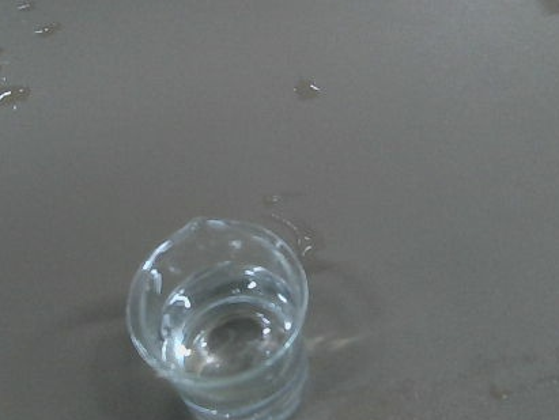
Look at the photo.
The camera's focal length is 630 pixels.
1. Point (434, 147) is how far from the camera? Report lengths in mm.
272 millimetres, roughly.
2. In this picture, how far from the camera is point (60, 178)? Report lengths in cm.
27.8 centimetres from the camera.
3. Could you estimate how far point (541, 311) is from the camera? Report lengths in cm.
The camera is 22.8 centimetres from point (541, 311).
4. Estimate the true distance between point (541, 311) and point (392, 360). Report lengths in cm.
Approximately 5.7 centimetres.
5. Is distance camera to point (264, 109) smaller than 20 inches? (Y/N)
Y.
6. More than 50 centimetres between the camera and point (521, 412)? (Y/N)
N.
